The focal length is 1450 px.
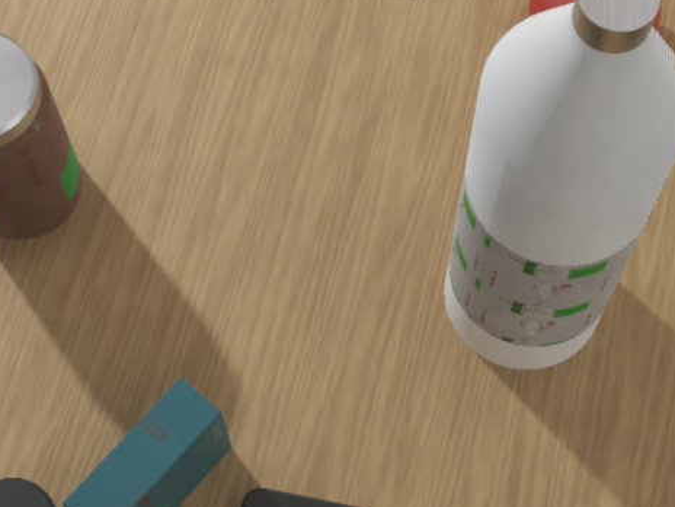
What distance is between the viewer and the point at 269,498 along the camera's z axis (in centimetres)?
76.2

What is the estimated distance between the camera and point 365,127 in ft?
2.794

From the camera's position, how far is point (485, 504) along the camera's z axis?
768 mm

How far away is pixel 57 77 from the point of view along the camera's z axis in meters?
0.865

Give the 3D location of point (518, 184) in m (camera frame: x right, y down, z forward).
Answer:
(0.074, -0.028, 0.595)

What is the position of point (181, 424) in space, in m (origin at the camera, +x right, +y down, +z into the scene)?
(-0.076, 0.084, 0.713)

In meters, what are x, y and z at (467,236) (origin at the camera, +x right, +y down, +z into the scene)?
(0.062, -0.008, 0.693)

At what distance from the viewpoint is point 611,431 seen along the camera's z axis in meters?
0.782

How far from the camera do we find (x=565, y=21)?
550 mm

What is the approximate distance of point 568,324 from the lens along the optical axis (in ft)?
2.397

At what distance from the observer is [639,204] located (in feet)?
1.989

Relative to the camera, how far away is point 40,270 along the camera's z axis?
819 millimetres
